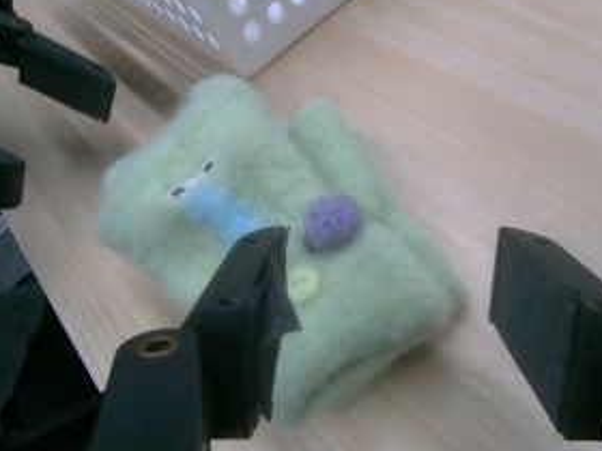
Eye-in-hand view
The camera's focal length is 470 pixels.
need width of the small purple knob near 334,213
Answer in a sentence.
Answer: To fit around the small purple knob near 334,213, the fingers should spread 0.017 m.
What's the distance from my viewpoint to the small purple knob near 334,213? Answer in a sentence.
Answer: The depth at the small purple knob near 334,213 is 0.143 m.
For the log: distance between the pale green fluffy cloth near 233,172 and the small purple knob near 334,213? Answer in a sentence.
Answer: The distance from the pale green fluffy cloth near 233,172 to the small purple knob near 334,213 is 0.034 m.
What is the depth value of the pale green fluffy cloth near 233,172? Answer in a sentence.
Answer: The pale green fluffy cloth near 233,172 lies at roughly 0.146 m from the camera.
